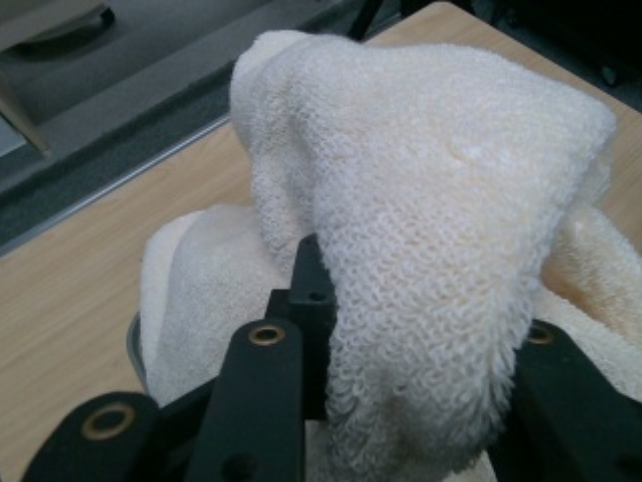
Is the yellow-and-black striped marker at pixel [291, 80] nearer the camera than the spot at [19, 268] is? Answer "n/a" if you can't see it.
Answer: n/a
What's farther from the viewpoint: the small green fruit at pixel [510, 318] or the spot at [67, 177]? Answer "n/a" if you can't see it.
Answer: n/a
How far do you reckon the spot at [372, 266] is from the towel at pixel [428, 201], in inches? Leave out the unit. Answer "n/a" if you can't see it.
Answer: 0.6
